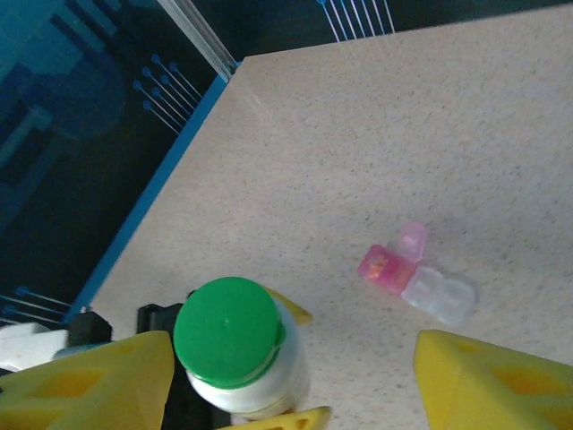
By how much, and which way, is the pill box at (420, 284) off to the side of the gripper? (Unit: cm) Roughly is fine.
right by 13 centimetres

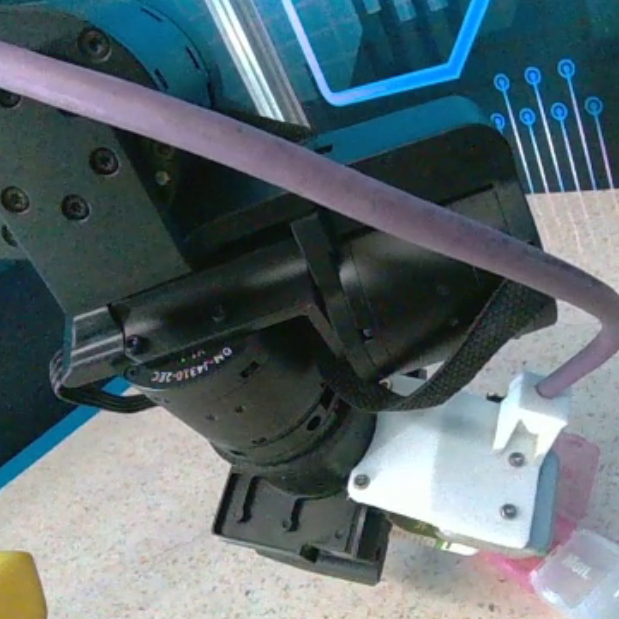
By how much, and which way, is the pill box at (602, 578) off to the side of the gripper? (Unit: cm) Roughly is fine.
right by 11 centimetres

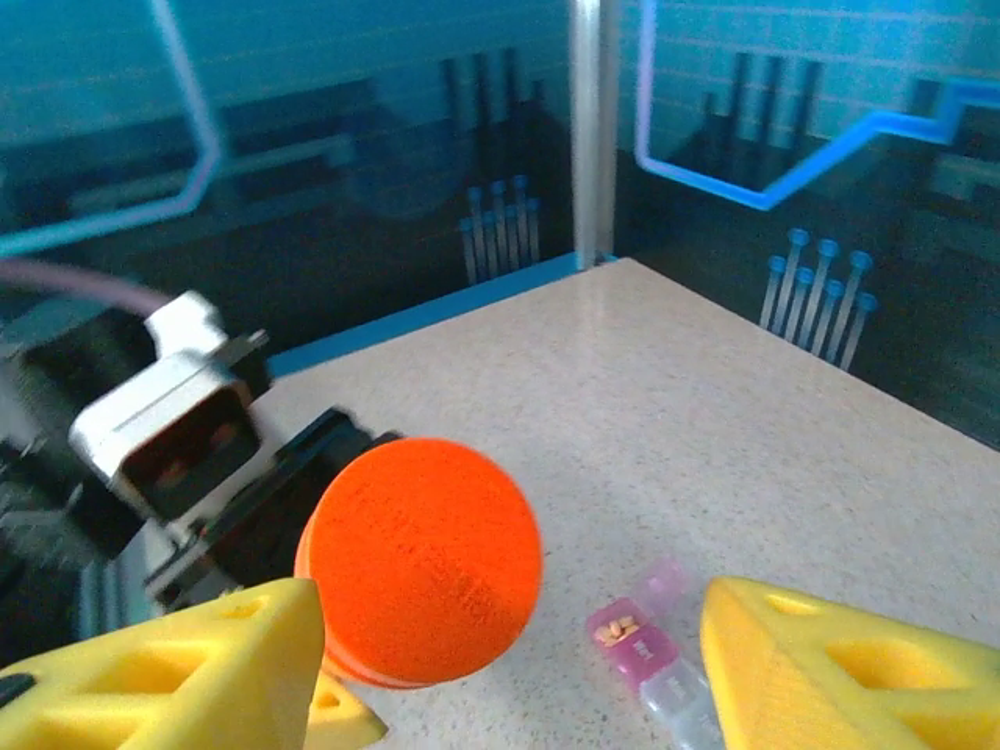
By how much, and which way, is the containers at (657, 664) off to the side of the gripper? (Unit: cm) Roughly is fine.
right by 10 centimetres

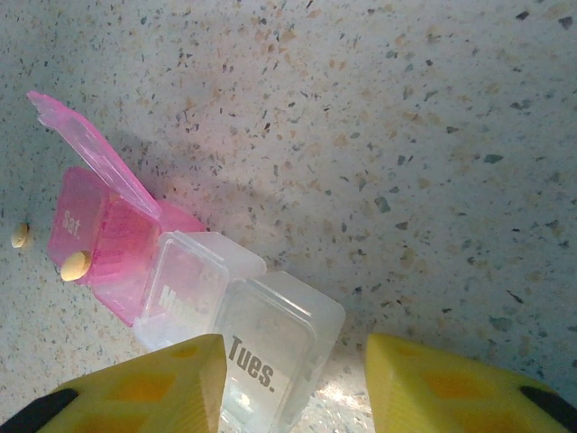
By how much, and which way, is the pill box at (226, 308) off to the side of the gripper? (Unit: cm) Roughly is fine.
left by 2 centimetres

